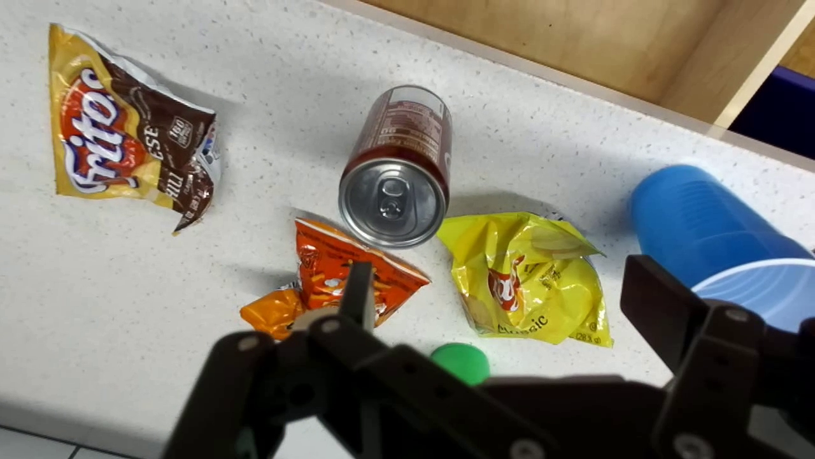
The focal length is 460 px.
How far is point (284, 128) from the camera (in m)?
0.326
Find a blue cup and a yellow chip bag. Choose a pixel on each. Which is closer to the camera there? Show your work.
Blue cup: at (707, 224), depth ≈ 25.8 cm
Yellow chip bag: at (528, 281), depth ≈ 34.5 cm
Compare the depths: 25.8 < 34.5
Closer: blue cup
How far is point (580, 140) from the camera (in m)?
0.313
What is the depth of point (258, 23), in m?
0.287
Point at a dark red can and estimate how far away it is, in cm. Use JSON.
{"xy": [407, 140], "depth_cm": 23.0}
